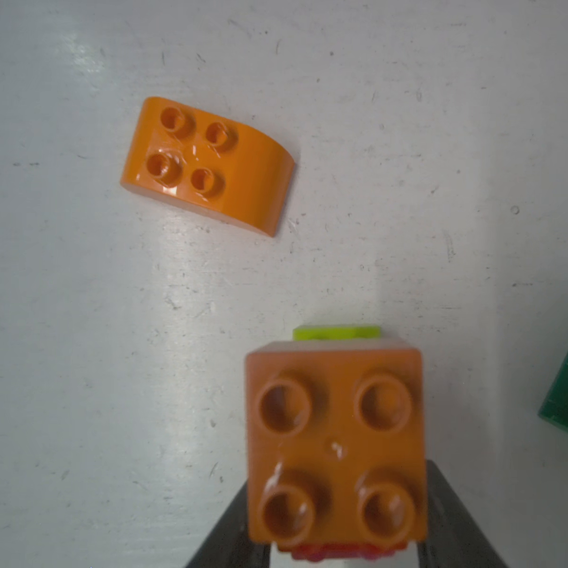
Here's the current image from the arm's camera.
- From the jaws, how far left or right is the square orange brick at pixel (333, 431) in centimeters?
- Around 0.2 cm left.
- How far is it, along the gripper's heading, from the fingertips to the curved orange brick at pixel (208, 164) in centimeters?
- 6.4 cm forward.
- To line the tool tip up with the curved orange brick at pixel (208, 164), do you move up or down in the image?
- Go up to aim at the curved orange brick at pixel (208, 164).
- Quick one: in the hand's frame, is the square orange brick at pixel (333, 431) up or down from the tool line, and how far in centimeters?
- Approximately 3.8 cm up.
- Operator check: the curved orange brick at pixel (208, 164) left or right of TCP?
- Left.
